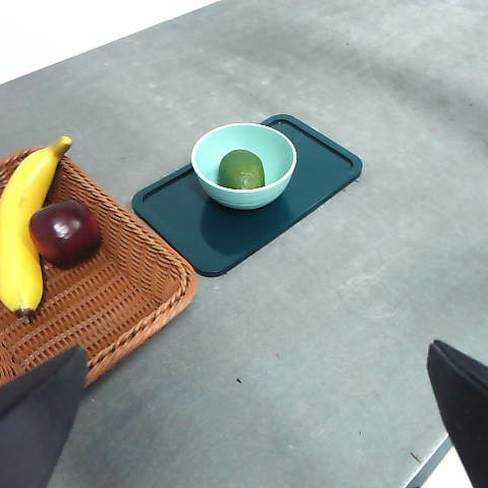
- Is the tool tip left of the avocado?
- No.
